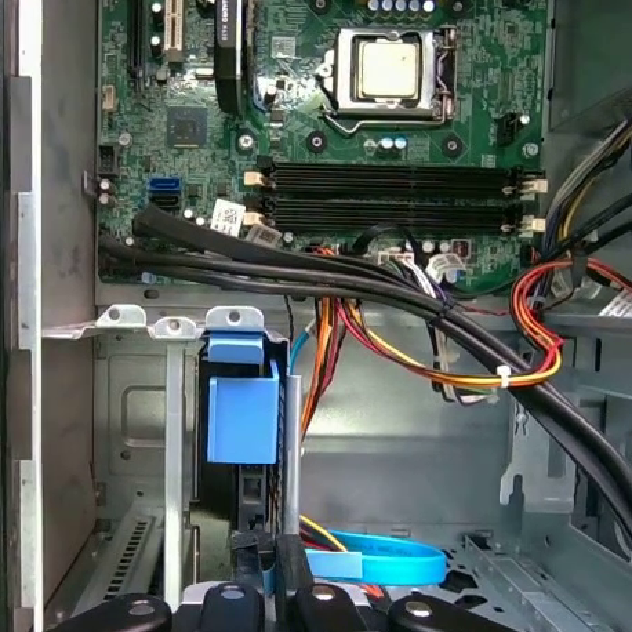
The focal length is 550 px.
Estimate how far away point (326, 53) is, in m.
0.30
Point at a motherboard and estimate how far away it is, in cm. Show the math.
Position in the image: (294, 124)
Opposite edges: (100, 134), (541, 145)
Apparent size = sqrt((541 - 100)**2 + (145 - 134)**2) = 441 px
Real size ~ 24.5 cm
Depth = focal length * real size / apparent size = 550 * 24.5 / 441 = 30.6 cm
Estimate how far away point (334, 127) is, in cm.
29.8
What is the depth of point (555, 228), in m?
0.29
